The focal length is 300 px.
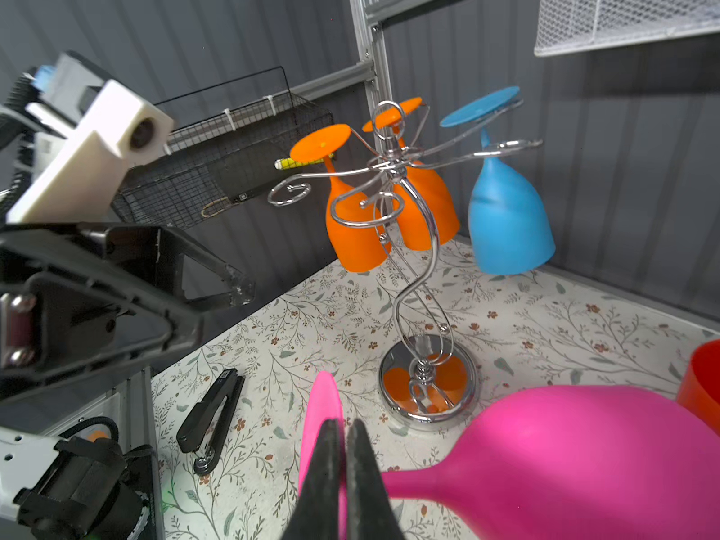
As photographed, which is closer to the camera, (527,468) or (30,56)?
(527,468)

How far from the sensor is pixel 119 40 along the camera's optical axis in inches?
17.72

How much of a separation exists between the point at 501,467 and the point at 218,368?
588 mm

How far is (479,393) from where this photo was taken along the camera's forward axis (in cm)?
43.6

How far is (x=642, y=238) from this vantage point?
0.487 metres

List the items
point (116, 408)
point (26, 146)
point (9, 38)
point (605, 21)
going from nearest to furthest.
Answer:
point (26, 146), point (605, 21), point (9, 38), point (116, 408)

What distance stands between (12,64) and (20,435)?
0.466 meters

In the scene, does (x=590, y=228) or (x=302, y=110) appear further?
(x=302, y=110)

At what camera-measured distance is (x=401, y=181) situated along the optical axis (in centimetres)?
30.0

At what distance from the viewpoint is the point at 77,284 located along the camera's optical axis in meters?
0.116

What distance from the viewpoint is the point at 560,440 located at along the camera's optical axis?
123 mm

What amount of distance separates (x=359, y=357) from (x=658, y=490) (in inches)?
17.27

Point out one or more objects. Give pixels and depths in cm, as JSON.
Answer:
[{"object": "black stapler", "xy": [213, 420], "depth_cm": 48.4}]

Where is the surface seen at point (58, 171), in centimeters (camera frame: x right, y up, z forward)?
(-14.8, 4.5, 13.8)

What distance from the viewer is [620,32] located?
0.299 meters

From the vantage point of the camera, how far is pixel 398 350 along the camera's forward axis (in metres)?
0.499

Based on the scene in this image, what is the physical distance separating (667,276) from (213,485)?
729 millimetres

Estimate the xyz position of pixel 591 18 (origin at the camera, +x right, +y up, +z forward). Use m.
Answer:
(0.229, 0.234, 0.308)
